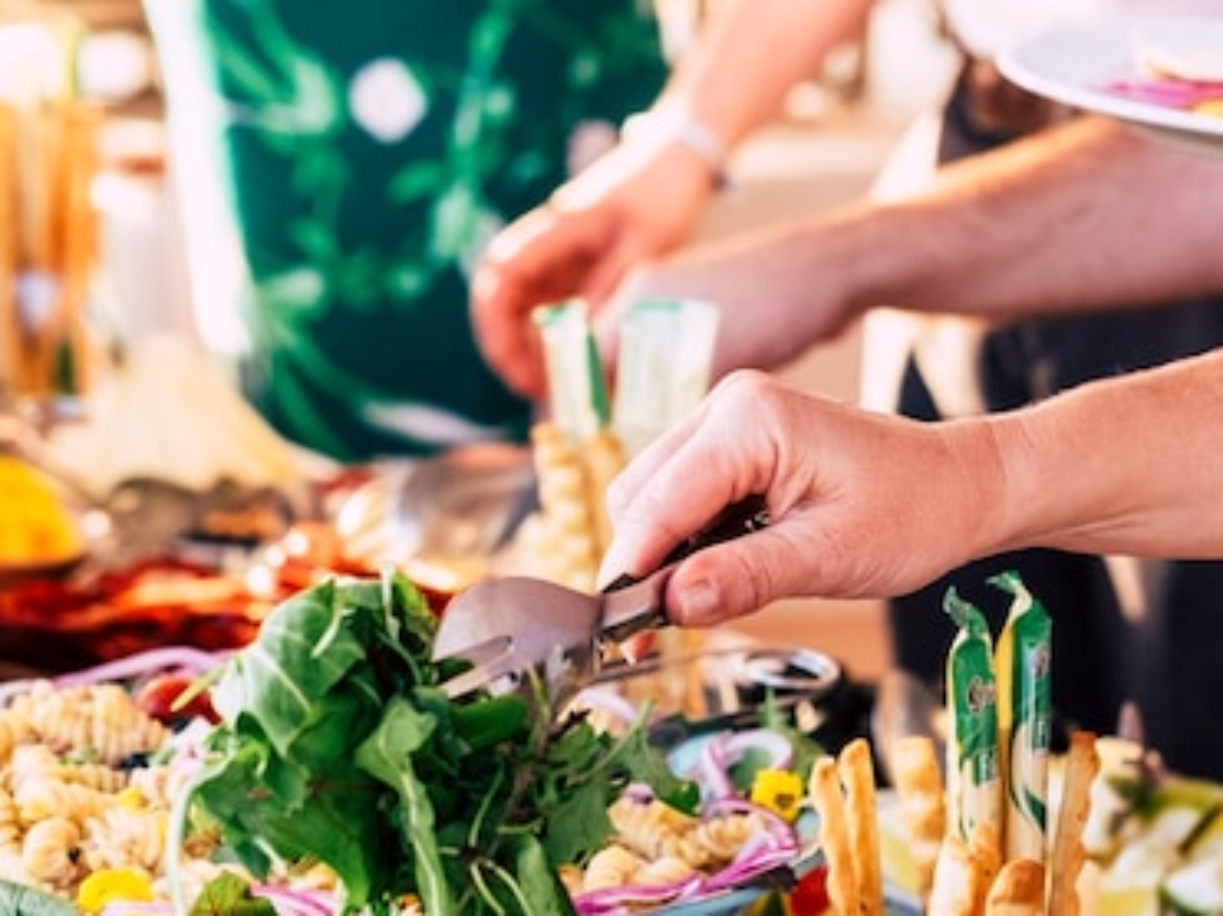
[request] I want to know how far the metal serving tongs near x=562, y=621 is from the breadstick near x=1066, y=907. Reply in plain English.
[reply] 0.7 feet or so.
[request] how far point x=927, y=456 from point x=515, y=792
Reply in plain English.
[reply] Around 0.8 feet, point to point.
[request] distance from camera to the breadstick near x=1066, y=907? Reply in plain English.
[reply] Somewhere near 4.4 feet.
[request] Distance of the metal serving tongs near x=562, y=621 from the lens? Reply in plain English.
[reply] 4.1 feet, roughly.
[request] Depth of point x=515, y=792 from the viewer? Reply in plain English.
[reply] The camera is 3.9 feet from point x=515, y=792.
